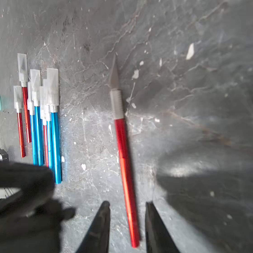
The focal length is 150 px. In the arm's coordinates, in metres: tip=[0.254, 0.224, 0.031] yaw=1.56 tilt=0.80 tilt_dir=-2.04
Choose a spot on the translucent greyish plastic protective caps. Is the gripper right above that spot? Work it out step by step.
Translucent greyish plastic protective caps: pixel (52, 84)
Spot straight below the gripper: (150, 193)
Gap right in the image ≈ -0.129 m
Gap up in the image ≈ 0.078 m
Image right, in the arm's axes = (cos(yaw), sin(yaw)) = (cos(1.56), sin(1.56)) = (0.011, 1.000)
Image up, in the arm's axes = (-sin(yaw), cos(yaw)) = (-1.000, 0.011)
Move = gap right × image right + gap up × image up = -0.129 × (0.011, 1.000) + 0.078 × (-1.000, 0.011) = (-0.079, -0.128) m
Goal = tip + move = (0.254, 0.224) + (-0.079, -0.128) = (0.175, 0.096) m
Length of the move = √((-0.079)² + (-0.128)²) = 0.150 m
Lined up (within 0.02 m)? 0.150 ≥ 0.02, so no
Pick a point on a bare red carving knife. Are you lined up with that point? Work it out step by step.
Bare red carving knife: pixel (124, 150)
Spot straight below the gripper: (150, 193)
Gap right in the image ≈ -0.022 m
Gap up in the image ≈ 0.026 m
Image right, in the arm's axes = (cos(yaw), sin(yaw)) = (cos(1.56), sin(1.56)) = (0.011, 1.000)
Image up, in the arm's axes = (-sin(yaw), cos(yaw)) = (-1.000, 0.011)
Move = gap right × image right + gap up × image up = -0.022 × (0.011, 1.000) + 0.026 × (-1.000, 0.011) = (-0.026, -0.022) m
Goal = tip + move = (0.254, 0.224) + (-0.026, -0.022) = (0.228, 0.202) m
Length of the move = √((-0.026)² + (-0.022)²) = 0.034 m
Lined up (within 0.02 m)? 0.034 ≥ 0.02, so no
